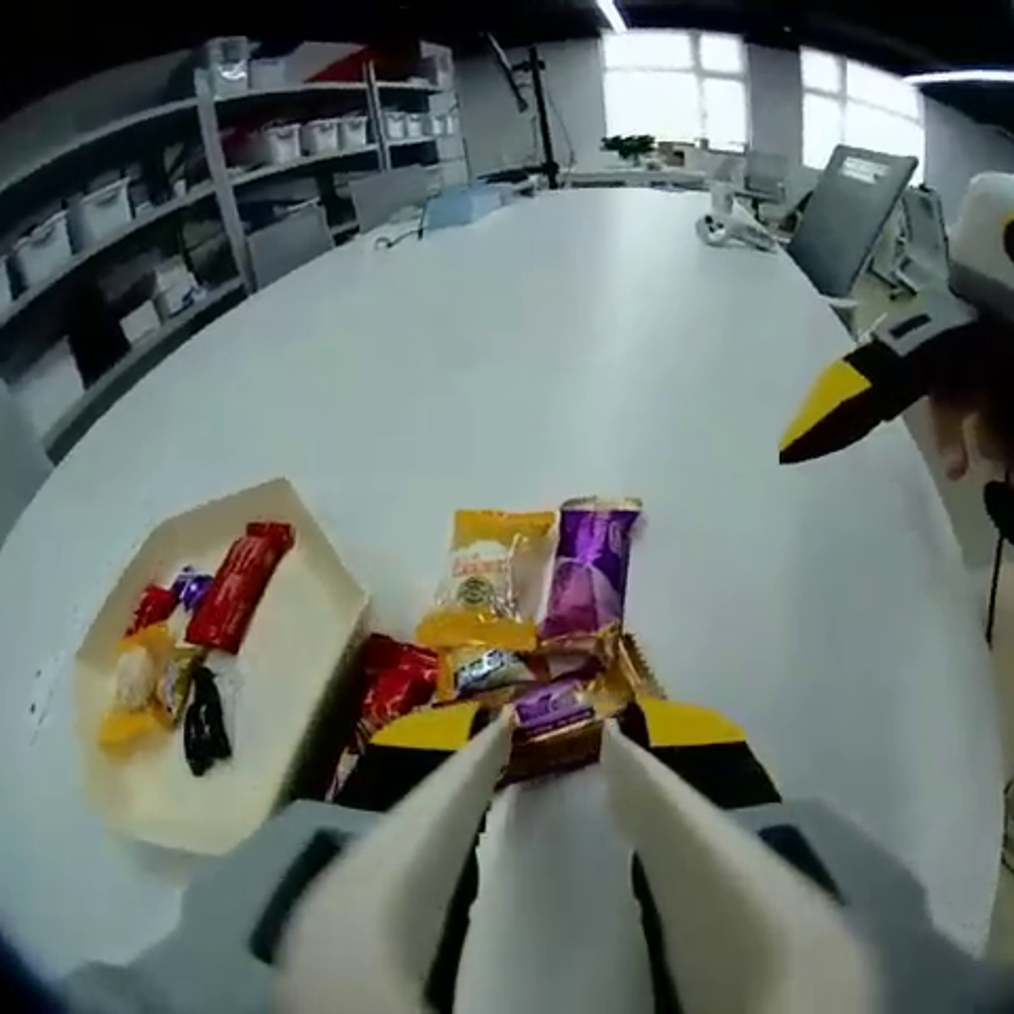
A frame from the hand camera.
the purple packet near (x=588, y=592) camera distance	166mm
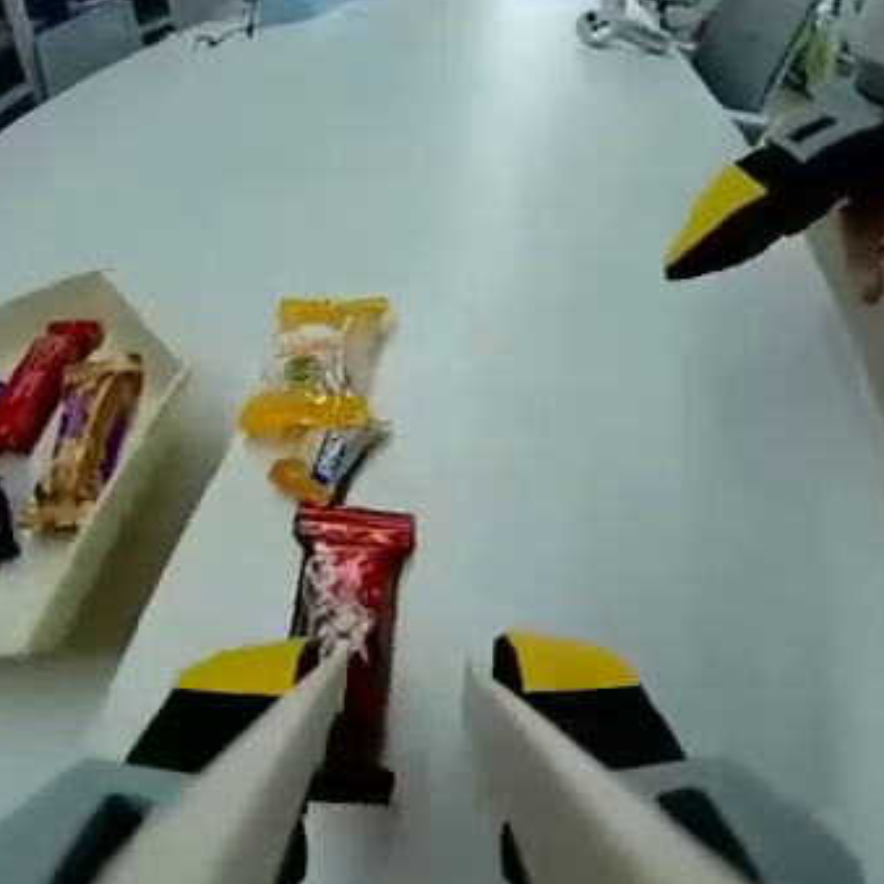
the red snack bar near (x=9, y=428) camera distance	191mm
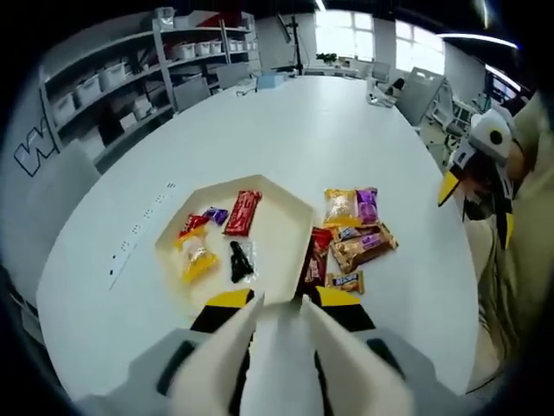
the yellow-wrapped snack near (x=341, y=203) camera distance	241mm
